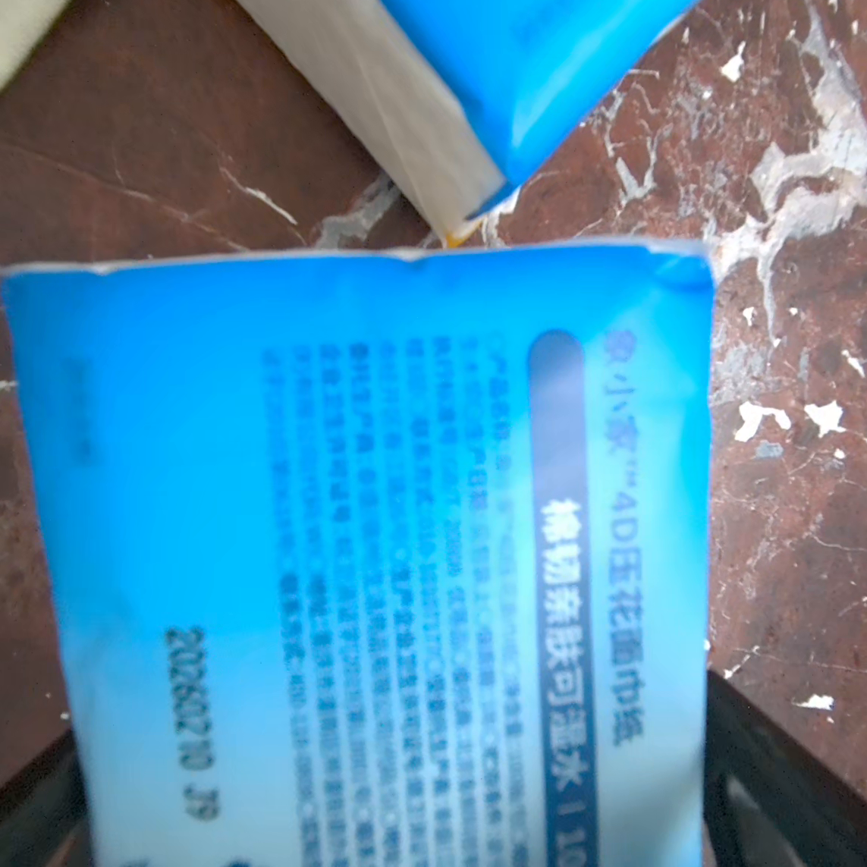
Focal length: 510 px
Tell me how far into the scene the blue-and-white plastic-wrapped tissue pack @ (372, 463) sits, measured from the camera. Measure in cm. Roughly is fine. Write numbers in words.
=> six centimetres
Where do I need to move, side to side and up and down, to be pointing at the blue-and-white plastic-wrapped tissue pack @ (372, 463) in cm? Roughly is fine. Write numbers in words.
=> one centimetre left, six centimetres up
